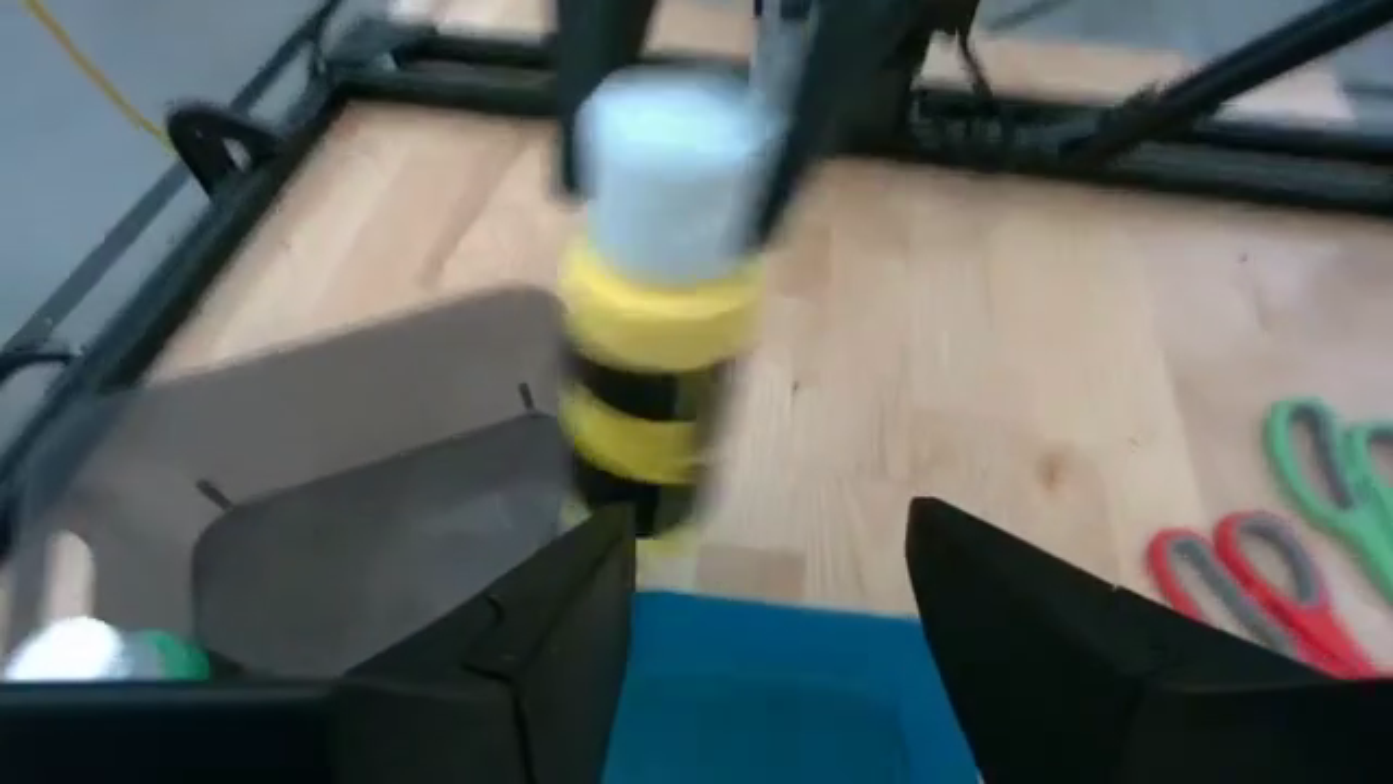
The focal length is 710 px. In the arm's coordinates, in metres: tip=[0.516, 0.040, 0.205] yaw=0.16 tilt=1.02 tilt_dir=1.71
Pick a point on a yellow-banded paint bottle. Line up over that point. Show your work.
Yellow-banded paint bottle: pixel (675, 131)
Where the gripper would land: (716, 776)
Offset right in the image ≈ -0.015 m
Offset up in the image ≈ 0.033 m
Image right, in the arm's axes = (cos(yaw), sin(yaw)) = (cos(0.16), sin(0.16)) = (0.987, 0.159)
Image up, in the arm's axes = (-sin(yaw), cos(yaw)) = (-0.159, 0.987)
Move = offset right * image right + offset up * image up = -0.015 * (0.987, 0.159) + 0.033 * (-0.159, 0.987) = (-0.020, 0.030) m
Goal = tip + move = (0.516, 0.040) + (-0.020, 0.030) = (0.496, 0.070) m
Distance to move = sqrt((-0.020)^2 + 0.030^2) = 0.036 m
Lined up to begin with (within 0.02 m)? 0.036 >= 0.02, so no
